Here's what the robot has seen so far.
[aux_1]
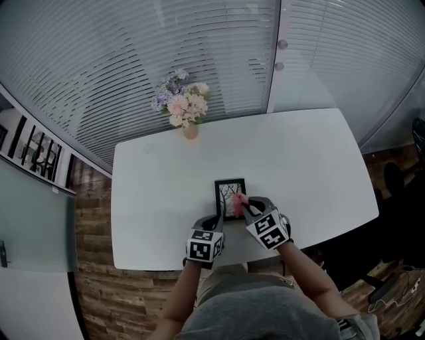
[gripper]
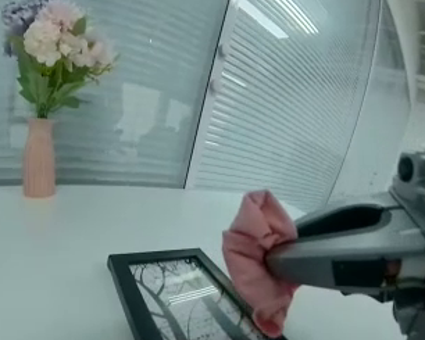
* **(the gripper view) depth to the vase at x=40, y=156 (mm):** 277
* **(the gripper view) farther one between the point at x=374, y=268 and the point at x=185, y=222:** point at x=185, y=222
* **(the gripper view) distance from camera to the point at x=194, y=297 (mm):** 161
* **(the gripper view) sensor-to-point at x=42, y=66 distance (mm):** 214
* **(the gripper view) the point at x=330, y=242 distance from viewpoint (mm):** 118
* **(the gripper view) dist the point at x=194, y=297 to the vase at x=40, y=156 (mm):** 317
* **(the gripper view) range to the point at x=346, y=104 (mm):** 1100
